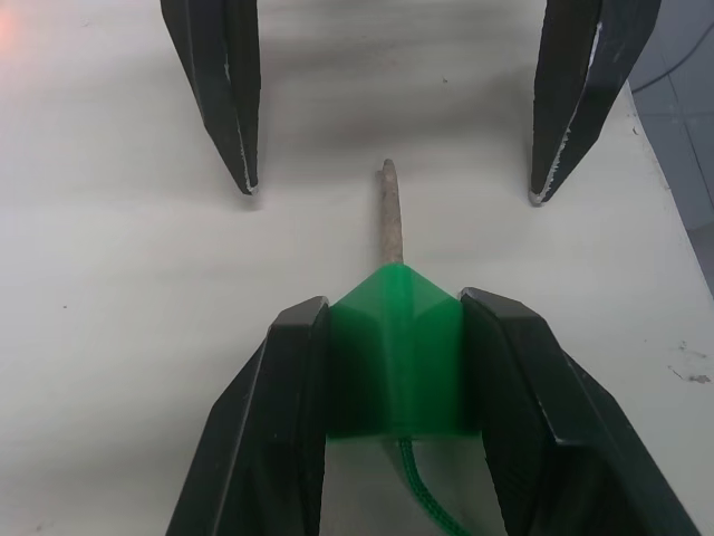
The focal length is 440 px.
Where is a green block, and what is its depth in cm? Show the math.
Position in the image: (395, 346)
Endpoints: (395, 264), (398, 436)
Span in the image = √((398 − 395)² + (436 − 264)²) = 172 px
Physical span ≈ 3.1 cm
Distance from the camera = focal length × physical span ÷ span in the image = 440 × 3.1 ÷ 172 = 7.9 cm
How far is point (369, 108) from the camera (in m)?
0.123
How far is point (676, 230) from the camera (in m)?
0.105
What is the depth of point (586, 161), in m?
0.113
